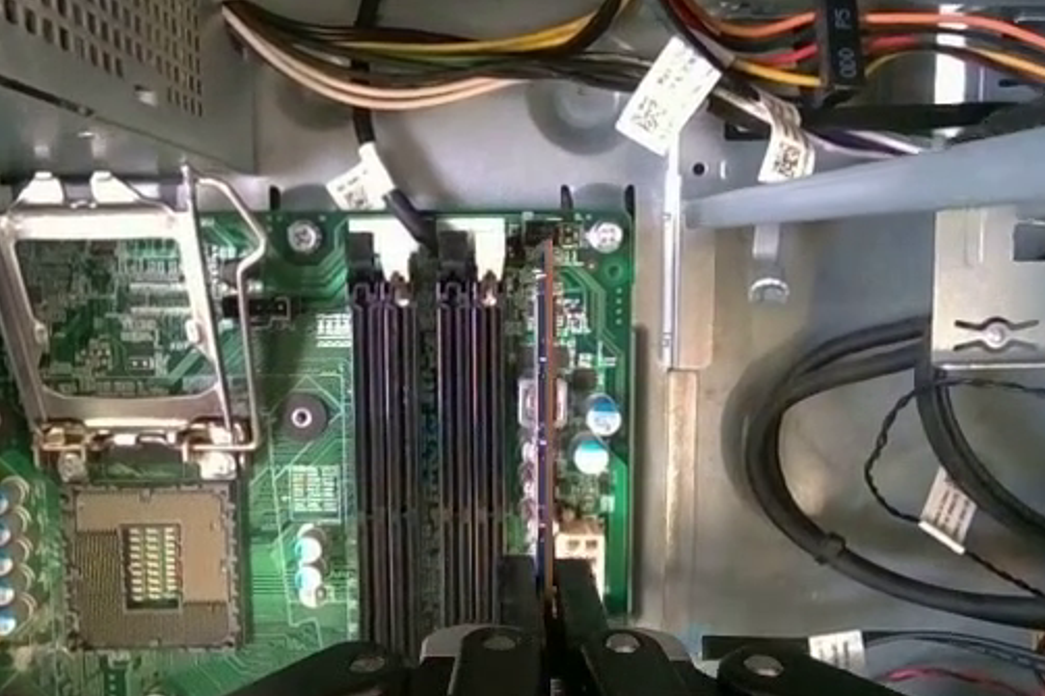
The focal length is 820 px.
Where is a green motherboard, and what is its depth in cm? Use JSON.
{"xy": [302, 424], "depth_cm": 20.0}
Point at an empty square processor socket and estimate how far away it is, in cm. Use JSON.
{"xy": [134, 549], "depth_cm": 20.1}
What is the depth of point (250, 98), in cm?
19.7
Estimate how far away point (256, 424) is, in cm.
19.4
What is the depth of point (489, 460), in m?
0.196
